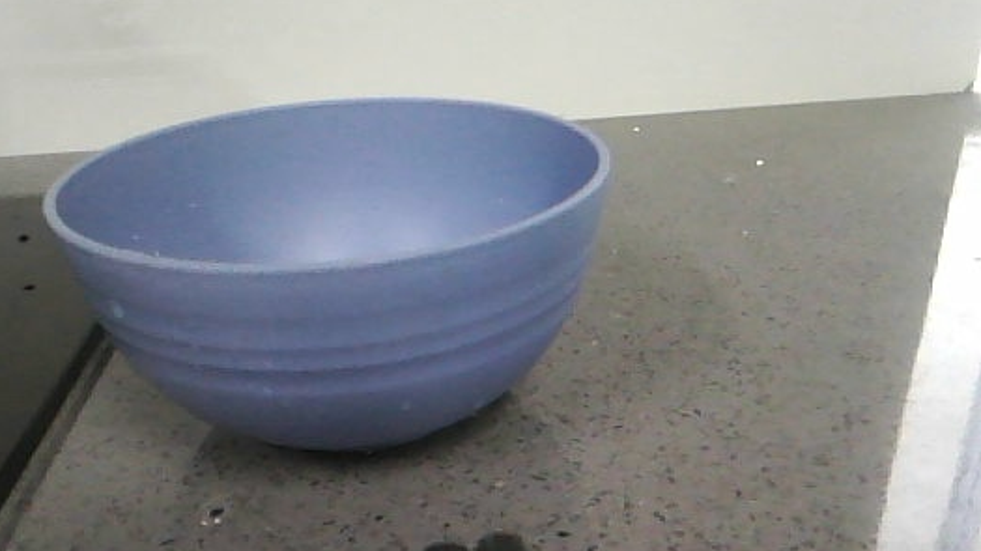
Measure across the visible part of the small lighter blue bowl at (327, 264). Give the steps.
Physical size ≈ 12.0 cm
Edge pixels: (84, 286), (586, 265)
Apparent size = √((586 - 84)² + (286 - 265)²) = 502 px
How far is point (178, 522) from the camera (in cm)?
23.5
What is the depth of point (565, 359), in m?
0.301
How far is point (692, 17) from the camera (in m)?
0.574
